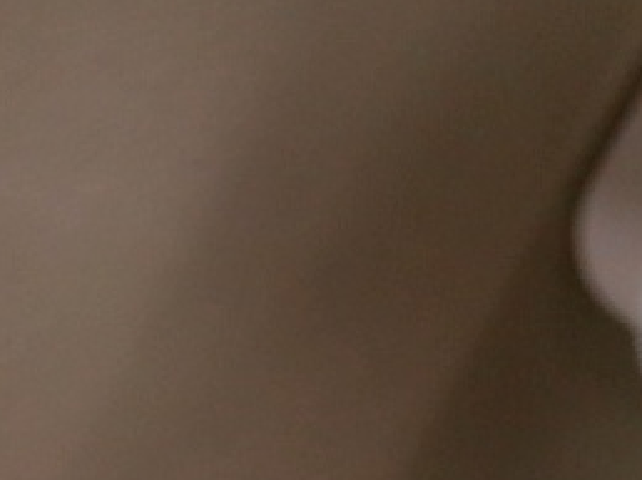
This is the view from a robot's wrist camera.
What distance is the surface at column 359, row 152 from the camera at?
384 mm
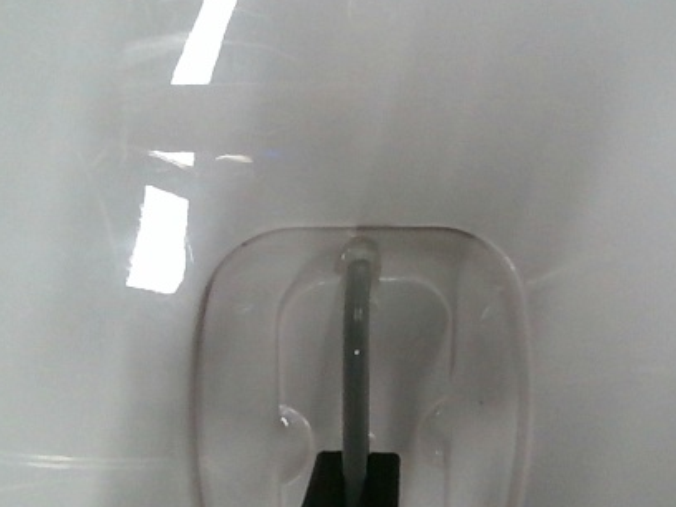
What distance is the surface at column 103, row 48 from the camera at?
176 mm
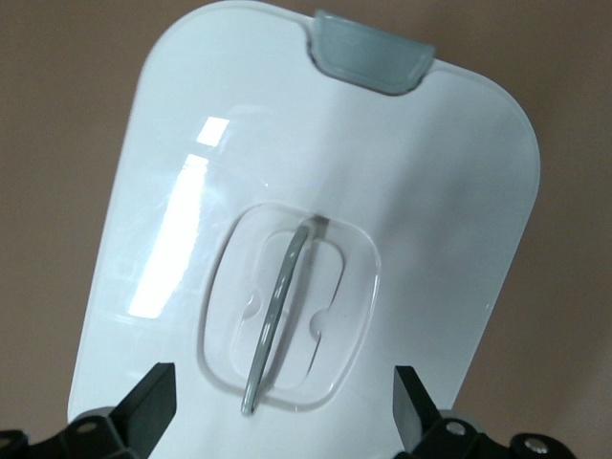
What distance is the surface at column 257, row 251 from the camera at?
235 mm
